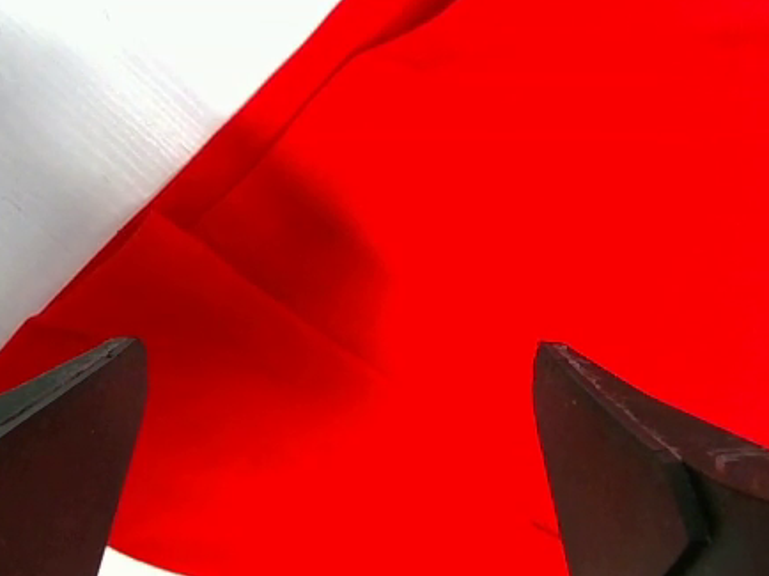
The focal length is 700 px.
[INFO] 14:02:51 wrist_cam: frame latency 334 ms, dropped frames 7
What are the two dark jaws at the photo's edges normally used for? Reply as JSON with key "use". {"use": "gripping objects"}
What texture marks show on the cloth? Soft folds and creases
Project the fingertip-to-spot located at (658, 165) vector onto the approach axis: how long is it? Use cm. about 9.0 centimeters
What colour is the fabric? The fabric is bright red.
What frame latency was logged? The logged frame latency was 334 ms.
